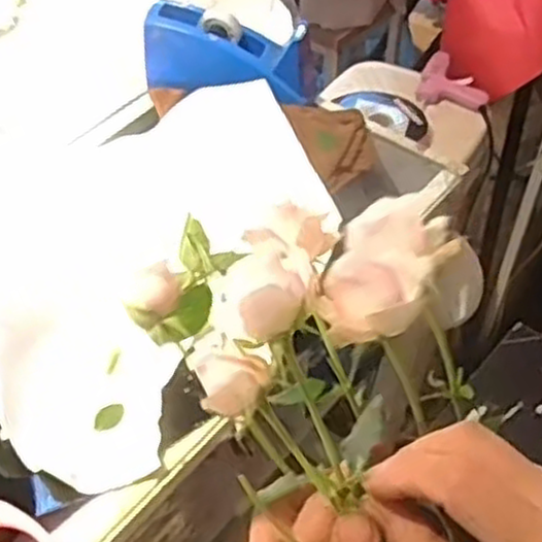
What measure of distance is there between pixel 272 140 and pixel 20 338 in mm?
331

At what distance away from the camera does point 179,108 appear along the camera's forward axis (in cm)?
87.5

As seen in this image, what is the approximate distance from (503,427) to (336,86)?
2.201 ft

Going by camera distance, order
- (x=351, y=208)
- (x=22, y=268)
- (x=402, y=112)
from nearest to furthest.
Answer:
(x=22, y=268), (x=351, y=208), (x=402, y=112)

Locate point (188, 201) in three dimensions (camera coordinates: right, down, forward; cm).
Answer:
(-8.8, -7.4, 82.2)

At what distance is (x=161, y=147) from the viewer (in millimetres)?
864

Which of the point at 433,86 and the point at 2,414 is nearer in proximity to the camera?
the point at 2,414

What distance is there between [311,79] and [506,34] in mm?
610

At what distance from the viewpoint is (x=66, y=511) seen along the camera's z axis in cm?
63.0

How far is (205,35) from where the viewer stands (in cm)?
93.5

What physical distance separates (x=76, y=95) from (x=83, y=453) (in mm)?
765

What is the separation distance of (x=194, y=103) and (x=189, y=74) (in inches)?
4.22

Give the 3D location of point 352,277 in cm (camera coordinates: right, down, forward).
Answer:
(2.8, 0.2, 27.1)

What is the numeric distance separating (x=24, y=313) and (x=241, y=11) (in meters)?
0.88

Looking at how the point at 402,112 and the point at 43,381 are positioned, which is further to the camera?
the point at 402,112

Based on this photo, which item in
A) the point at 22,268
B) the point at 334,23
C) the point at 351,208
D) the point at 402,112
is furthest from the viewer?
the point at 334,23

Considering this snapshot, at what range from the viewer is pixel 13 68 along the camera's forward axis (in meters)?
1.42

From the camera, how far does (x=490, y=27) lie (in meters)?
1.28

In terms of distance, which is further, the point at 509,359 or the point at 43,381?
the point at 509,359

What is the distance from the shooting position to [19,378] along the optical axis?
69.1cm

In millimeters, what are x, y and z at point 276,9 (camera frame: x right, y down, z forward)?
(10, -479, 1426)

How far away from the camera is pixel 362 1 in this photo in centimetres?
181.7

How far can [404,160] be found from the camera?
944 mm
